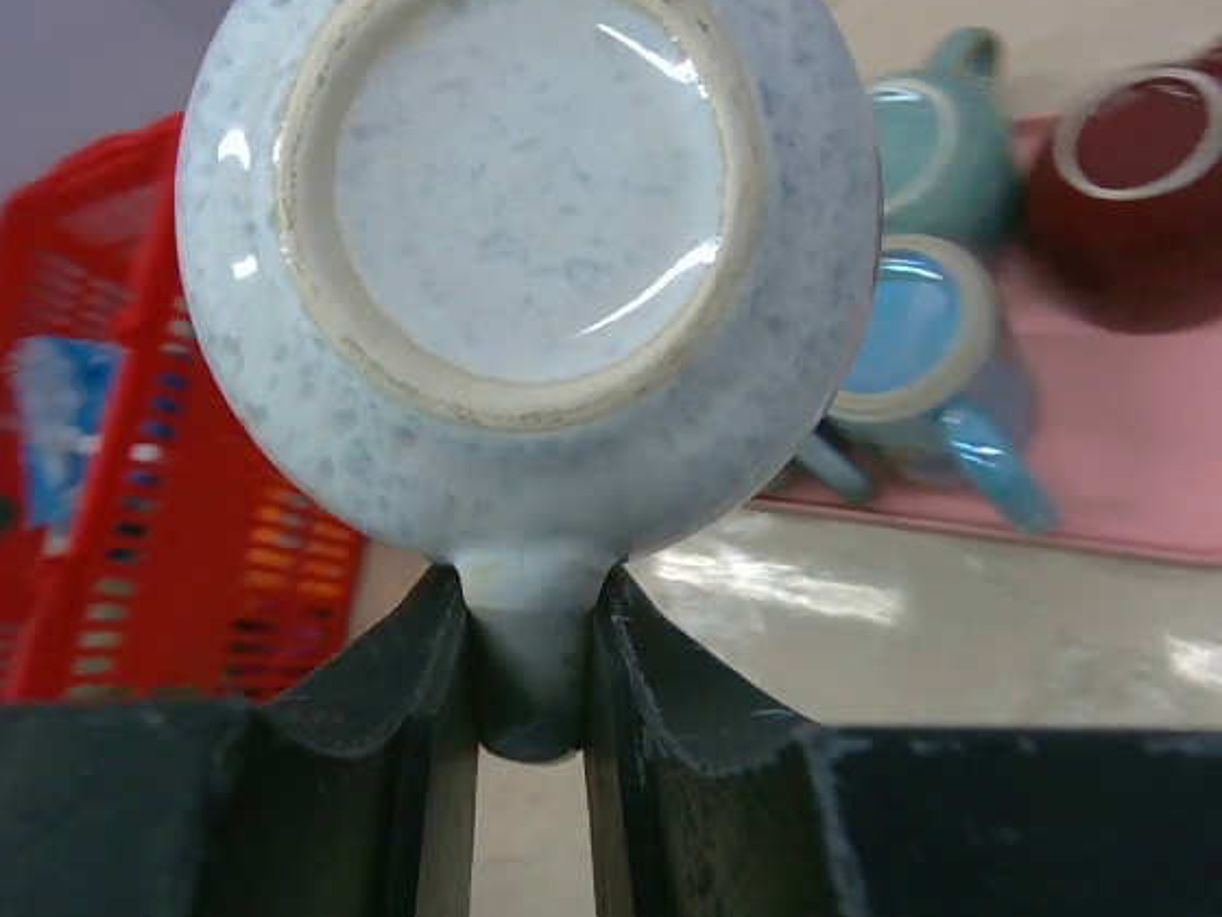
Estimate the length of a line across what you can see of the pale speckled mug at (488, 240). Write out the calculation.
Real size ~ 9.0 cm
Endpoints: (215, 39), (786, 460)
Size in the image = sqrt((786 - 215)**2 + (460 - 39)**2) = 709 px
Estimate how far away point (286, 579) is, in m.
0.61
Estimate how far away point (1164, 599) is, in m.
0.36
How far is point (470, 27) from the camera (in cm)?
9.7
